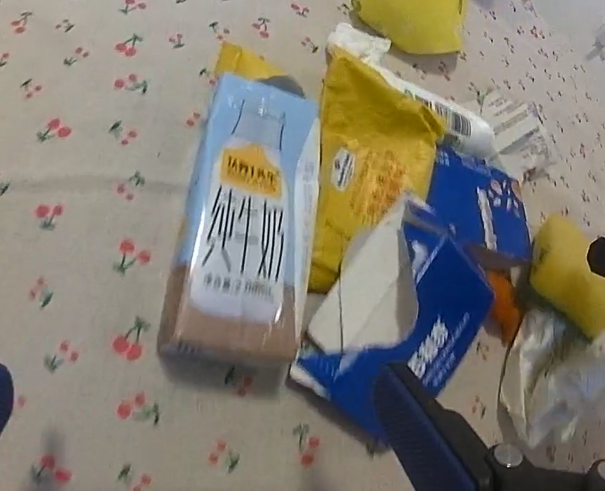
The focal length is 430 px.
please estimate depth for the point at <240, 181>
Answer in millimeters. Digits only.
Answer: 166
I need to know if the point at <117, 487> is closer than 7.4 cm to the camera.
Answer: No.
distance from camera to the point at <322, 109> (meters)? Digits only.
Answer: 0.210
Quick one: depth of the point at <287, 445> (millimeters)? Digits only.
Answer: 176
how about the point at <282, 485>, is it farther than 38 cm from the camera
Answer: No.
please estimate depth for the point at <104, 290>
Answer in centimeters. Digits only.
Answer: 16.5
